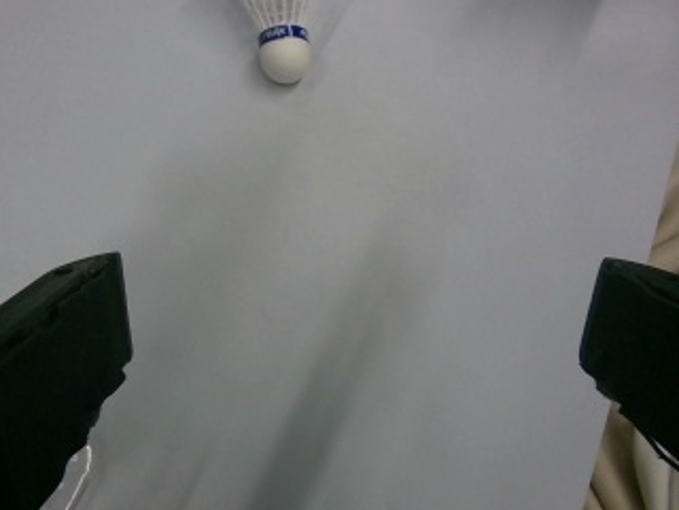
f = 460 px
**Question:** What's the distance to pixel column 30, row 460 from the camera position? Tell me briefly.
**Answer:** Pixel column 30, row 460 has a depth from the camera of 0.06 meters.

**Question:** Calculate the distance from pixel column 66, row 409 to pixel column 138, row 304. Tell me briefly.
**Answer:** The straight-line distance between pixel column 66, row 409 and pixel column 138, row 304 is 0.14 meters.

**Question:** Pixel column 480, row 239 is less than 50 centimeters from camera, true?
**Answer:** Yes

